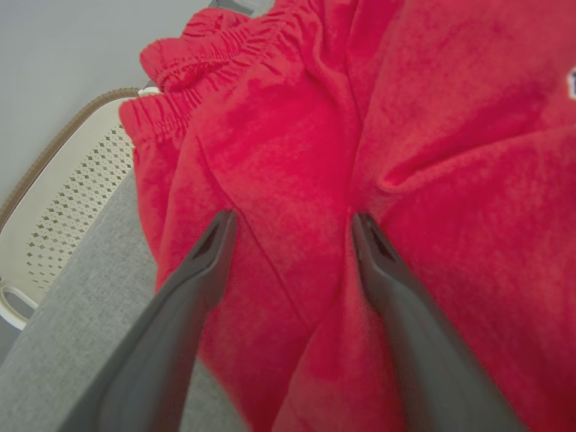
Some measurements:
Q: What's the range from the camera to the spot at pixel (77, 312)?
A: 0.108 metres
Q: What's the camera's distance to the spot at pixel (139, 243)?
A: 0.115 metres
Q: Find the depth of the spot at pixel (14, 368).
A: 0.107 metres
